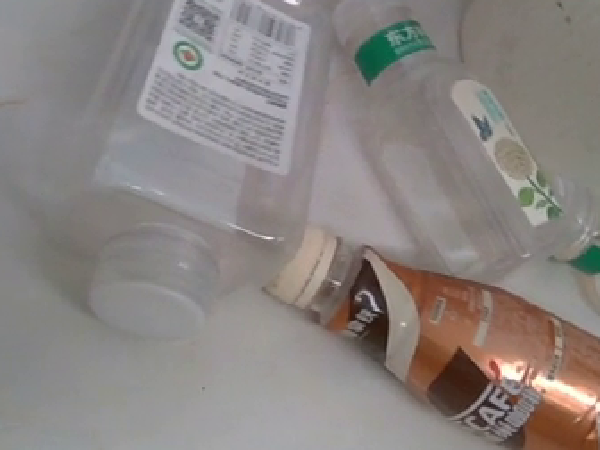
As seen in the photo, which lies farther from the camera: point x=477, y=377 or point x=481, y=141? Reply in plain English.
Point x=481, y=141 is more distant.
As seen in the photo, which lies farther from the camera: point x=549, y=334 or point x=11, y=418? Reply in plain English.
Point x=549, y=334 is more distant.
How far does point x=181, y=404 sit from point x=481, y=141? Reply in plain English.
Straight line: 6.7 inches.
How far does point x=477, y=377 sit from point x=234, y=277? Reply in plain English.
Estimated: 3.9 inches.
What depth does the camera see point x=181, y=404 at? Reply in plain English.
I'd estimate 10.0 inches.
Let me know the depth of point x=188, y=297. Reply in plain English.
8.8 inches from the camera.
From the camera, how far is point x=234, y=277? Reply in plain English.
Maybe 10.0 inches.
